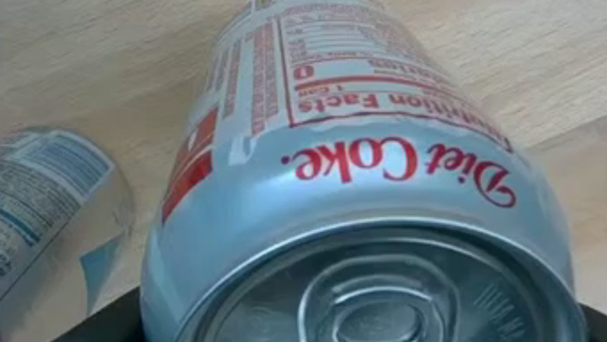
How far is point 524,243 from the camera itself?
0.07 meters

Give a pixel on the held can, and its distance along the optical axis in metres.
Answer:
(369, 266), 0.078 metres

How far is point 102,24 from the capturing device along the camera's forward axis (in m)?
0.18

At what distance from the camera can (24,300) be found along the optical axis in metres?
0.11

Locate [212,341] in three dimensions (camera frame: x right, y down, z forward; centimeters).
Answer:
(-1.3, 2.4, 7.9)

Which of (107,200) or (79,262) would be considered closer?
(79,262)

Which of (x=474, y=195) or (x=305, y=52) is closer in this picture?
(x=474, y=195)

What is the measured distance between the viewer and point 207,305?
75 mm

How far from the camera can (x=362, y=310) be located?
0.08 metres

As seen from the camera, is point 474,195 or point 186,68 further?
point 186,68

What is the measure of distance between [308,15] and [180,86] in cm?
7.0

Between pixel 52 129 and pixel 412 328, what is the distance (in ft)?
0.46

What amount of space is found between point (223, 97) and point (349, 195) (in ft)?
0.13

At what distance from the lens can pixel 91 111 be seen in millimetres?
183

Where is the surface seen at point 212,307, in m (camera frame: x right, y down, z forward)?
(-0.012, 0.018, 0.076)

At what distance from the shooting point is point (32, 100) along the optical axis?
18.1 centimetres

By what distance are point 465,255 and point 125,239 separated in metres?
0.13

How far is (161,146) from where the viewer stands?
0.19m
